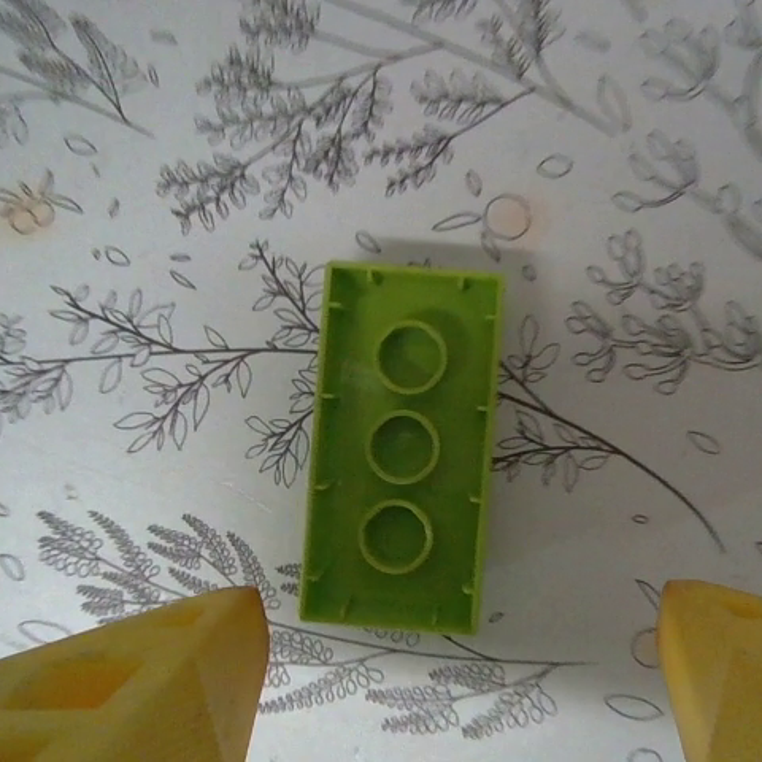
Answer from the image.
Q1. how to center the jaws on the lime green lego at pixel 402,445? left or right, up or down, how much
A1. Left by 10 mm, then up by 14 mm.

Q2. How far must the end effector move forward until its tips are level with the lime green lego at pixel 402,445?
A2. 26 mm.

